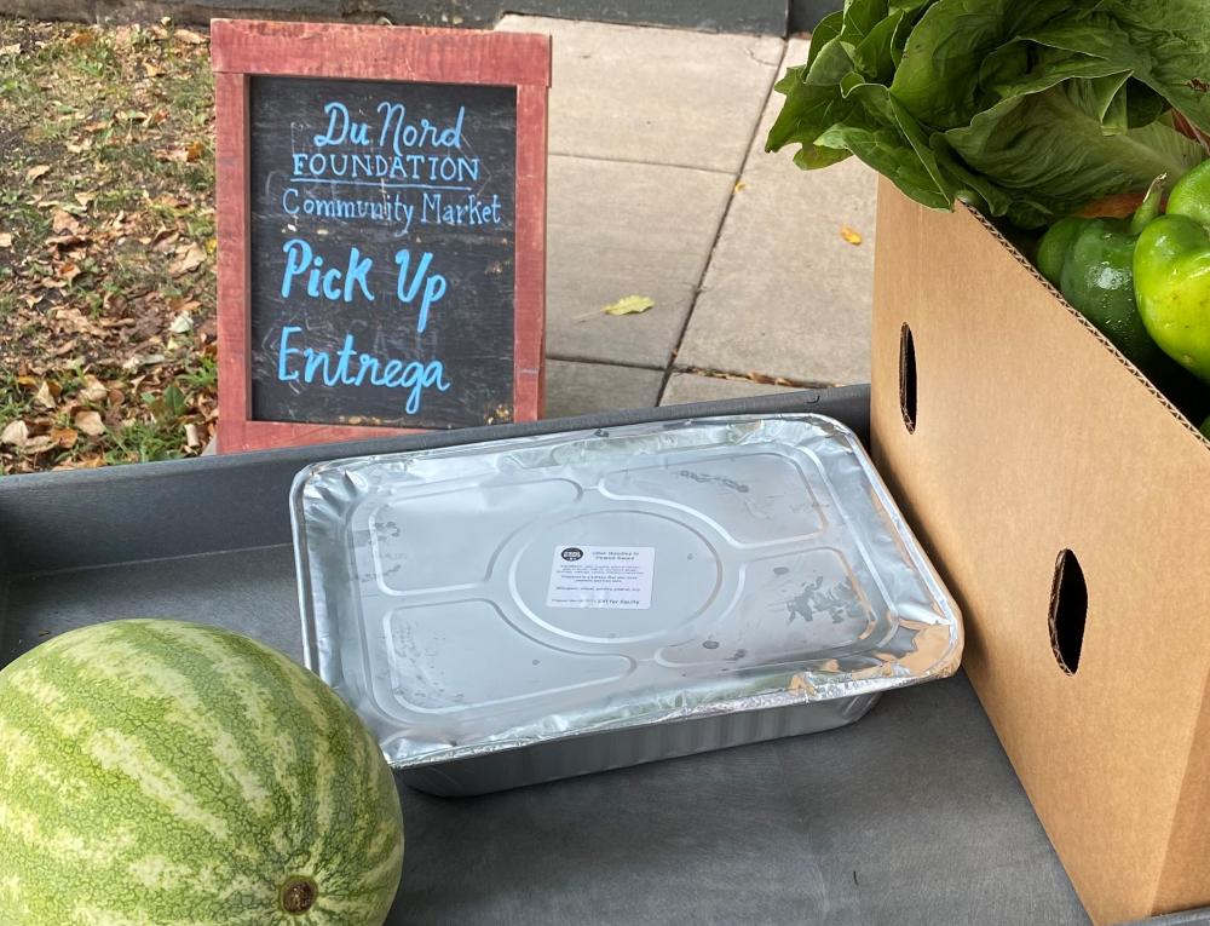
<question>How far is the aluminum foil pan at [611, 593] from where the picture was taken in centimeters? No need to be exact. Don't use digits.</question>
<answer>One hundred fifty-six centimetres.</answer>
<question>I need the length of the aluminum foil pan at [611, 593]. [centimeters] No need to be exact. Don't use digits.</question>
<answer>Fifty-one centimetres.</answer>
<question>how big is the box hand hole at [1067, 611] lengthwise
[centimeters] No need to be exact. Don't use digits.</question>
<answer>Nine centimetres.</answer>
